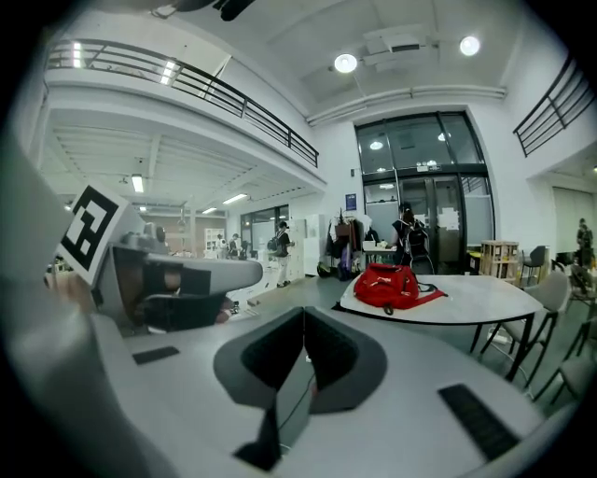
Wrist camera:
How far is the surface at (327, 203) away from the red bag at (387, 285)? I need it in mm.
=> 3419 mm.
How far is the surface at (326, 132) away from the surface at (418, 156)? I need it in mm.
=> 2817 mm.
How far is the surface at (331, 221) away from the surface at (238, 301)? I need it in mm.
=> 2789 mm.
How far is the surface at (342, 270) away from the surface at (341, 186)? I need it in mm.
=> 2234 mm.
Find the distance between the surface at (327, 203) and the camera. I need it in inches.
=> 153.2 in.
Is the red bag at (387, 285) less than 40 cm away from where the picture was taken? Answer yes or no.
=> No.
